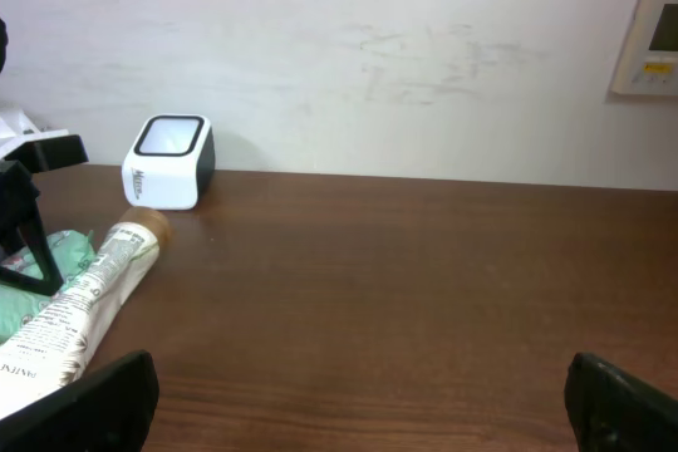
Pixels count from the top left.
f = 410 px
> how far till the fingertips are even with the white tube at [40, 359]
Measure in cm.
13.1 cm
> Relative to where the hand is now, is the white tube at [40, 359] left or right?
left
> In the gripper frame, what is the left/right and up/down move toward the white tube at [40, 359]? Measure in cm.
left by 20.8 cm, down by 11.9 cm
